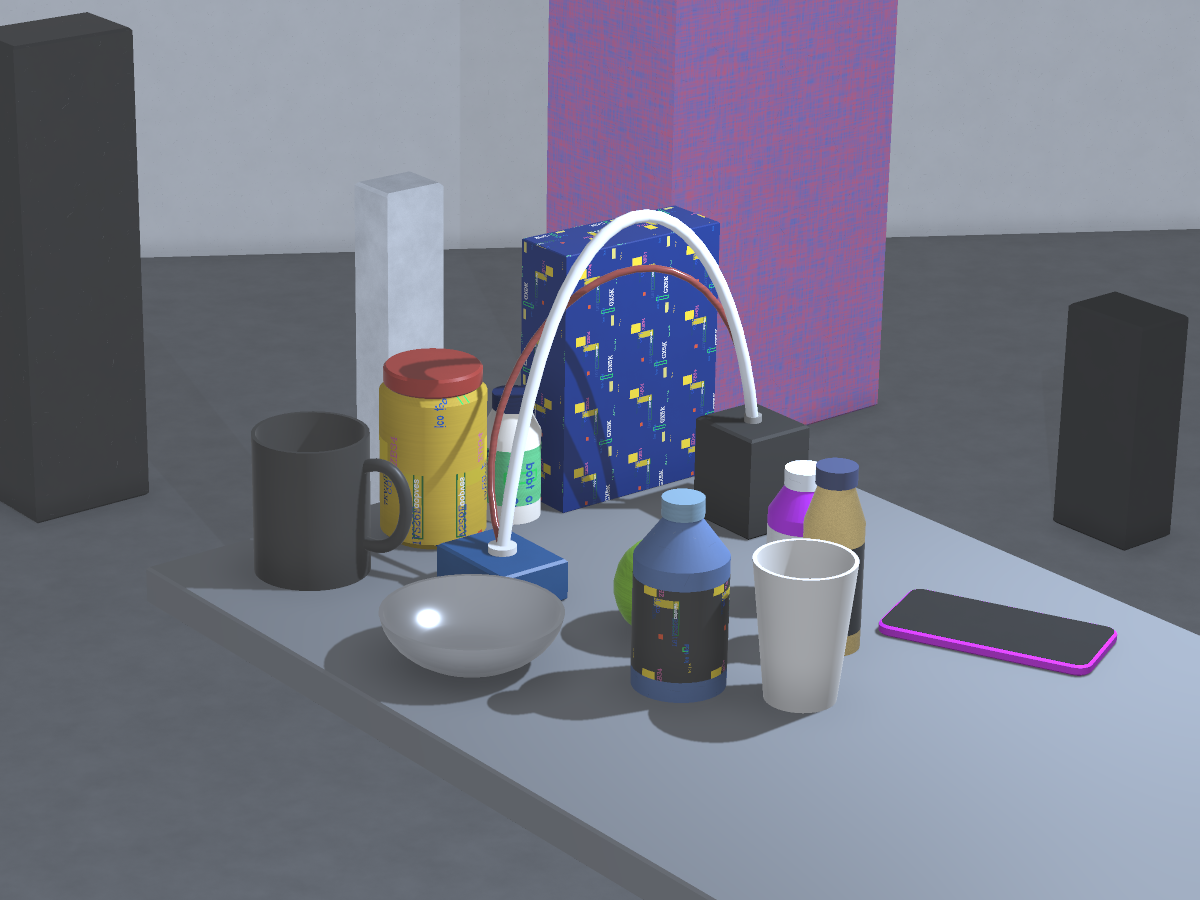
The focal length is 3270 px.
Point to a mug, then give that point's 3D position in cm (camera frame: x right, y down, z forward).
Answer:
[317,501], at (-20.6, 3.7, 238.1)

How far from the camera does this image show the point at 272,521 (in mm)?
2395

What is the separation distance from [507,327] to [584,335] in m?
3.072

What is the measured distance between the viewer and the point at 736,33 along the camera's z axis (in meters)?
4.813

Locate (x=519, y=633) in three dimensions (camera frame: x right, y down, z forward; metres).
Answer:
(-0.057, 0.130, 2.322)

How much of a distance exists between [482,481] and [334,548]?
0.144 metres

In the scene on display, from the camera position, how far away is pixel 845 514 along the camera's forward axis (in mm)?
2279

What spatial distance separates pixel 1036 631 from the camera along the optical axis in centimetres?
234.1

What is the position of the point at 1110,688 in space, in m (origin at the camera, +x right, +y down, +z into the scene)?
(0.355, 0.166, 2.273)

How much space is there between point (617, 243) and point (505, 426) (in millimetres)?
165

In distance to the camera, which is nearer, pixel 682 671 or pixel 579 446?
pixel 682 671

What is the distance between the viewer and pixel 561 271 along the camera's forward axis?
248.6 centimetres

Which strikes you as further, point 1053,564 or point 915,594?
point 1053,564

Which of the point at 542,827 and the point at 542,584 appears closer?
the point at 542,827

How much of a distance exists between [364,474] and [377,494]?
168.0 centimetres

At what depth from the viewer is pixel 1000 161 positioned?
606.7 cm

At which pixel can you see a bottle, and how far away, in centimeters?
(680, 605), 221.3 centimeters

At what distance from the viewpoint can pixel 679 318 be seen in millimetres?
2568

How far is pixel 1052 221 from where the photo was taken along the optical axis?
6125mm
